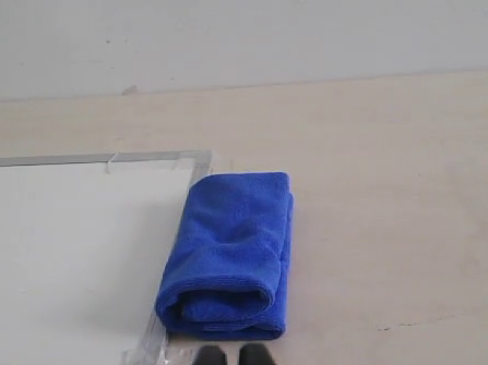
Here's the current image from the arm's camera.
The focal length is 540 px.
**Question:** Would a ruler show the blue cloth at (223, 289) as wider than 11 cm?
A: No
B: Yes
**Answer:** A

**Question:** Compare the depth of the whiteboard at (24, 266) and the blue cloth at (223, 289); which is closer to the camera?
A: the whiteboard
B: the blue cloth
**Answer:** B

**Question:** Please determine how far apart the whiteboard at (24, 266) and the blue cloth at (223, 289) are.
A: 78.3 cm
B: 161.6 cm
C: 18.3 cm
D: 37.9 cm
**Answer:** C

